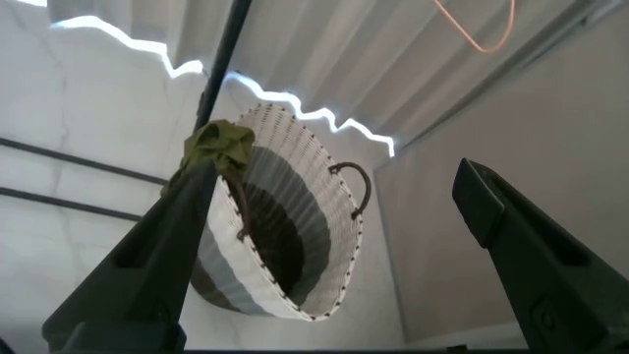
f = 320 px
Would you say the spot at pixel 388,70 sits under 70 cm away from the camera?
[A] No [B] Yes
[A]
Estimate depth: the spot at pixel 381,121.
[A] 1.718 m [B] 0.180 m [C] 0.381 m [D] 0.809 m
[A]
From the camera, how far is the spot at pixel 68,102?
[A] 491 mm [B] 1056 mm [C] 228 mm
[B]
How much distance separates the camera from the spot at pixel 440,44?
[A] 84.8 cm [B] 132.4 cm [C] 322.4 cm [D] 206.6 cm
[B]
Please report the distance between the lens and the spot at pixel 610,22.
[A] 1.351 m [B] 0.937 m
[B]
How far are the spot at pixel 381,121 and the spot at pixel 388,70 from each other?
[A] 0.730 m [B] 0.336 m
[B]
